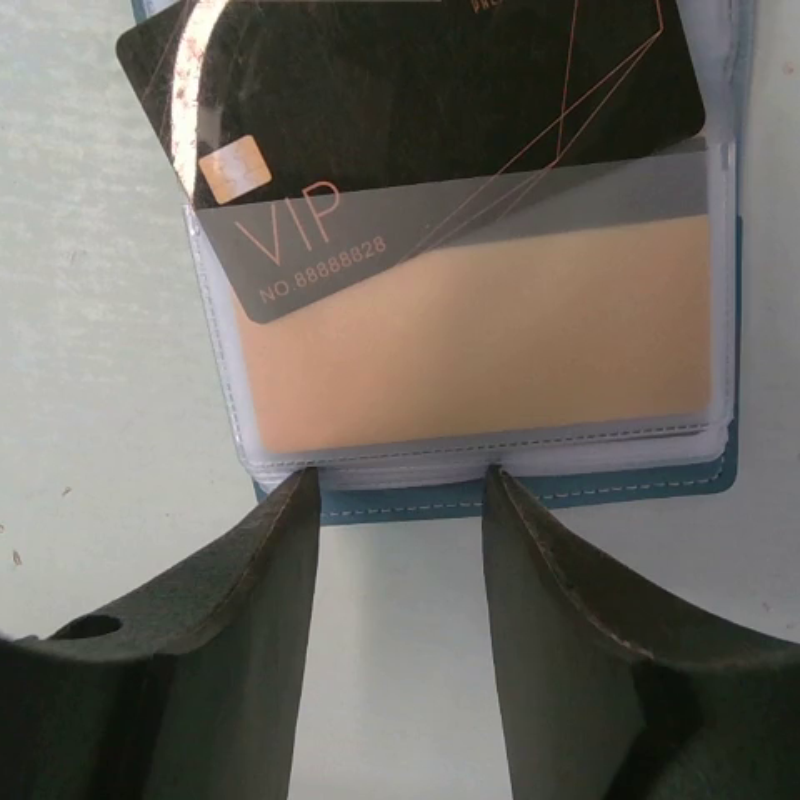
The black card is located 7.0 cm from the end effector's fingertips.
